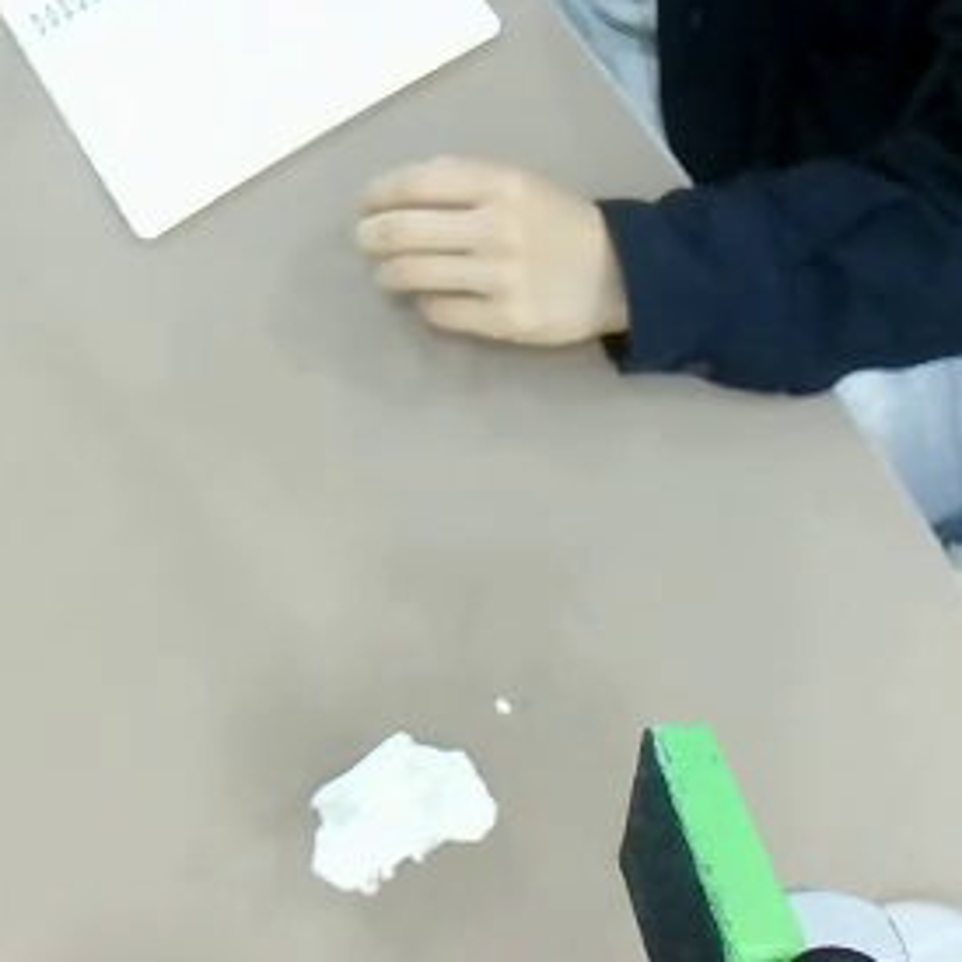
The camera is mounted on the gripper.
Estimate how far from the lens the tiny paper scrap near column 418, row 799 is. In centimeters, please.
55.3
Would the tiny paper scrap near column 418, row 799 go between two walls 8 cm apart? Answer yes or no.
Yes
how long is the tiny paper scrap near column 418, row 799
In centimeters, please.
8.1
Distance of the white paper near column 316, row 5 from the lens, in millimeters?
623
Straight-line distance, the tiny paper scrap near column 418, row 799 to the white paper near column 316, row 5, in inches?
15.4
